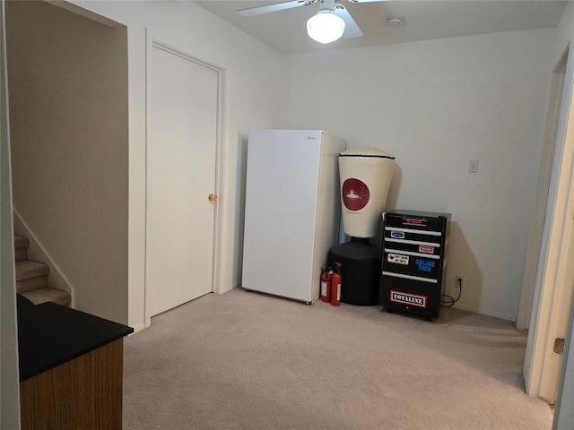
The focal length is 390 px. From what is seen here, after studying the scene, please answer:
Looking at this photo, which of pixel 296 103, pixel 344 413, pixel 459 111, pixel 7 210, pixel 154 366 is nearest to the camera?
pixel 7 210

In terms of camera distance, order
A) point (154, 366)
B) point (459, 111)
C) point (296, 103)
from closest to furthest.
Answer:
1. point (154, 366)
2. point (459, 111)
3. point (296, 103)

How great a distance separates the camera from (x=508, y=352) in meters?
2.69

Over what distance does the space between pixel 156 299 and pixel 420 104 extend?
9.28ft

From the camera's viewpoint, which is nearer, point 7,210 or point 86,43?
point 7,210

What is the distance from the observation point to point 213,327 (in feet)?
9.48

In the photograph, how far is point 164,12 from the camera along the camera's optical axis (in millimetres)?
2717

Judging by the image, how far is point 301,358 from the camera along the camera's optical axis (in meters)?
2.49

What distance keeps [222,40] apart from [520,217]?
289cm

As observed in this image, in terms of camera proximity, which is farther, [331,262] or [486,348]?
[331,262]

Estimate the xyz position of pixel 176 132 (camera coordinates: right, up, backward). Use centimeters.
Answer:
(-86, 65, -305)

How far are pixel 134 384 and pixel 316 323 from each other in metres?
1.41

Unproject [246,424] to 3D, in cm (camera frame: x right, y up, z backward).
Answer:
(-19, -99, -185)

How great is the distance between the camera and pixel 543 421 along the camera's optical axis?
6.34 ft

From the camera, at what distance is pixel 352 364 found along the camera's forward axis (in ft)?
8.02

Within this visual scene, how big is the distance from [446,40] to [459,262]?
1947 mm

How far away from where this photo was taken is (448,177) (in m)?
3.49

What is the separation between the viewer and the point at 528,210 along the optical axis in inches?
127

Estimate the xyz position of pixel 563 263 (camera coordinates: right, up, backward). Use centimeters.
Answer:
(145, -26, -206)

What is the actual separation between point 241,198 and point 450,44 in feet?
7.58

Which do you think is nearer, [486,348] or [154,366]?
[154,366]

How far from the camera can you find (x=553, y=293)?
82.4 inches

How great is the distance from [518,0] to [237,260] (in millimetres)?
3022
